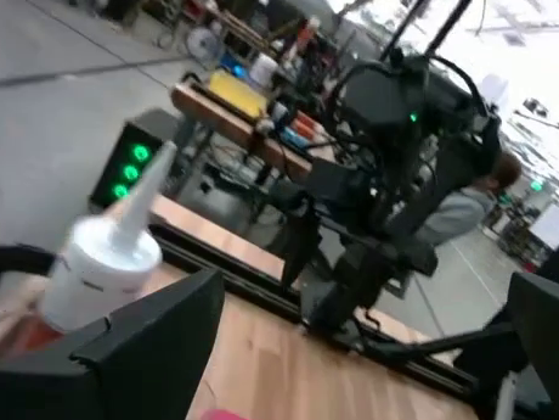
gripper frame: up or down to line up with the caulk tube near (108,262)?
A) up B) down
B)

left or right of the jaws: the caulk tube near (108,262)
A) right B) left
B)

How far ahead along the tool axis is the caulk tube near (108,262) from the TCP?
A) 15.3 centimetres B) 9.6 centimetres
B)

